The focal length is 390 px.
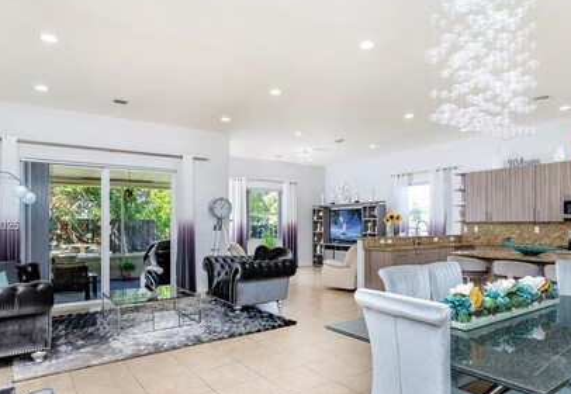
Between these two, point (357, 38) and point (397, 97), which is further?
point (397, 97)

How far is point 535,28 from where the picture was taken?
338 centimetres

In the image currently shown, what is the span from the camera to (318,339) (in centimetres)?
408

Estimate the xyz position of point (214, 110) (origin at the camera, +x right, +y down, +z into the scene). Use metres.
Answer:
(-1.02, -1.23, 5.79)

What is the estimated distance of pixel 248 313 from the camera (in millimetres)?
5183

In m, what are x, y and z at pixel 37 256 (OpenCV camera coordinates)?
(-3.52, 0.87, 5.55)

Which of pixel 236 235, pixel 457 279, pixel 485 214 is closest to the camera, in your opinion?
pixel 457 279

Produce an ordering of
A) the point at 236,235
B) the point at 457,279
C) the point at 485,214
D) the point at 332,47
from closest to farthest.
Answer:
the point at 457,279 → the point at 332,47 → the point at 485,214 → the point at 236,235

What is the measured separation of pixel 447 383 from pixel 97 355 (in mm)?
3330

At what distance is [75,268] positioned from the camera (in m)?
5.87

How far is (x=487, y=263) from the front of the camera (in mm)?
5603

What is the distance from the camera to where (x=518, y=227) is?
6.57m

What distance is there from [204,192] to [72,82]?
2.79 m

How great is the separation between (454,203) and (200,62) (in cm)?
581

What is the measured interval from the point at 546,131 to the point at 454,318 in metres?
5.90

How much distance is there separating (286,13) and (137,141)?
405cm

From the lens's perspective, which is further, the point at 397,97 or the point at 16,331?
the point at 397,97

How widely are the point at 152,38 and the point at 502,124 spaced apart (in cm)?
390

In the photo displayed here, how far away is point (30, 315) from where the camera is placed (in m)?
3.43

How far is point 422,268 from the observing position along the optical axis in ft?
9.69

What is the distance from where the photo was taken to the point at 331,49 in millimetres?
3790

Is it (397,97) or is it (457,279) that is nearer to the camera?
(457,279)

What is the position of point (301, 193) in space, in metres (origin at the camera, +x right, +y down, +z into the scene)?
(0.44, -0.06, 10.67)
